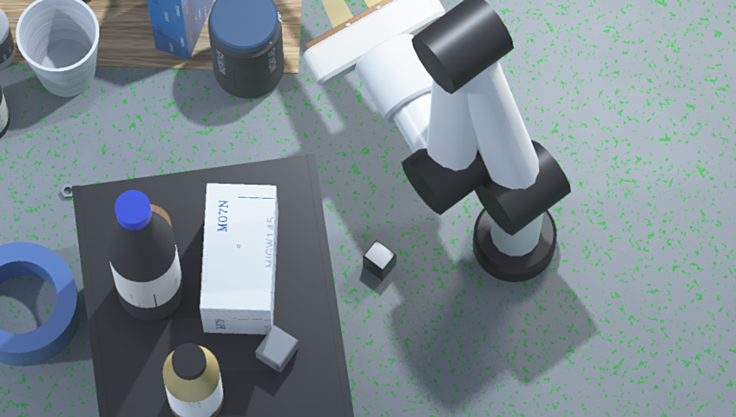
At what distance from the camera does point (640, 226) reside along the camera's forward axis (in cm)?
306.4

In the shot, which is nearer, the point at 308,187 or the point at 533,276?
the point at 308,187

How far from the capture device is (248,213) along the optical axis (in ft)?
8.862

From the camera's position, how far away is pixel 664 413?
3000mm

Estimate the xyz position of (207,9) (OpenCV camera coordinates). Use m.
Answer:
(-0.167, -0.207, 3.121)

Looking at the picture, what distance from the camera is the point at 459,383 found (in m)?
3.009

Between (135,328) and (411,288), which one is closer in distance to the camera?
(135,328)

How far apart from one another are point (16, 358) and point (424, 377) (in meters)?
0.408

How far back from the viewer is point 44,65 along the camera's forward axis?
3114 mm

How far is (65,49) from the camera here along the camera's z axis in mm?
3120

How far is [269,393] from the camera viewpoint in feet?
8.935

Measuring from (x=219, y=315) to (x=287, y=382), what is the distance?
0.094 metres

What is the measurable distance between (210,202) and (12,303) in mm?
409

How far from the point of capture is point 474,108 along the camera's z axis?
2.787 meters

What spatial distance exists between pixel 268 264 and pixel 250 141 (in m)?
0.426

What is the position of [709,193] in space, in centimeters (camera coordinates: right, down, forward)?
(35.0, -1.6, 307.6)

